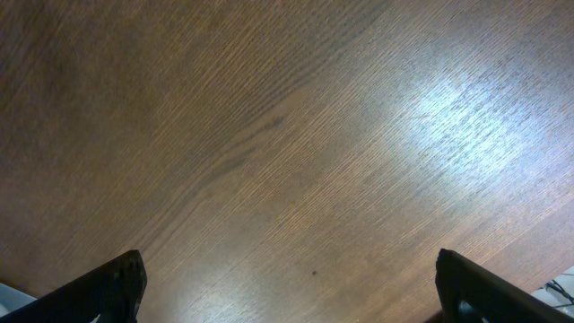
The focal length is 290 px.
What depth does the camera see point 366,178 at?
=> 280 mm.
I want to know how far point 269,177 is from the camera.
=> 272 mm.
Checking: how far is point 246,30 from point 388,205?
=> 211 mm.
Quick one: depth of point 360,135?
=> 263 mm.
Can you estimate how far point 251,184 is from point 269,177?
=> 18 mm.
Range to point 251,184?
=> 273 mm.
Let me know the depth of point 246,30.
=> 224 mm.
